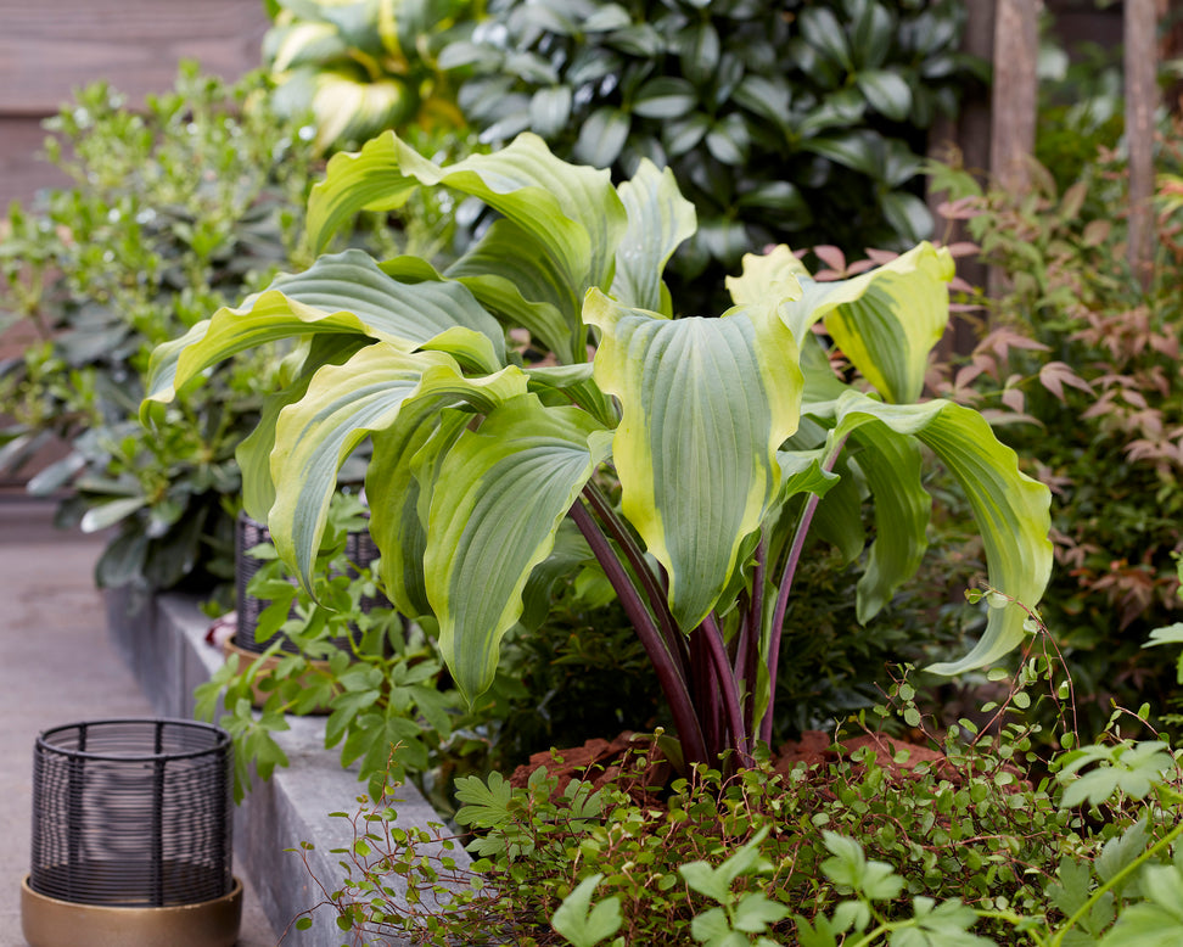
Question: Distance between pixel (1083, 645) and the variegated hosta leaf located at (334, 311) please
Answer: 82 centimeters

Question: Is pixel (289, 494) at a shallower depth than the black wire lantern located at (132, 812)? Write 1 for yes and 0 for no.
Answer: 1

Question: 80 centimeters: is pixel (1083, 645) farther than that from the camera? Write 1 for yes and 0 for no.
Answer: 1

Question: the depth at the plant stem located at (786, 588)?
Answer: 135 centimeters

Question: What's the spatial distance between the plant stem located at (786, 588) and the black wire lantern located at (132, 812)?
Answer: 53 centimeters

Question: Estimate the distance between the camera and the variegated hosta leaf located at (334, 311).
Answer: 133 centimeters

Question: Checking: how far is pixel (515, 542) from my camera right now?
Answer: 120 centimeters

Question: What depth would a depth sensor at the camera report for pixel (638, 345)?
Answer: 118 centimeters

